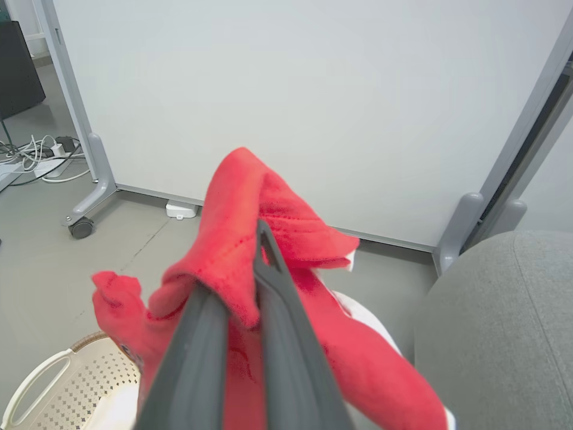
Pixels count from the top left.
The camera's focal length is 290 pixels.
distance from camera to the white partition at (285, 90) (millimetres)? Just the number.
588
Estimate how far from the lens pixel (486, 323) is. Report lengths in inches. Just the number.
13.0
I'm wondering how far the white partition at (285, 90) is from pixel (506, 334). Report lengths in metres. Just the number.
0.514
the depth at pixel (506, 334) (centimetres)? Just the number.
30.3
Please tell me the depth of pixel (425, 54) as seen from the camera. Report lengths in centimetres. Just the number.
50.9
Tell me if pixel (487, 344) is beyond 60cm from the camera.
no
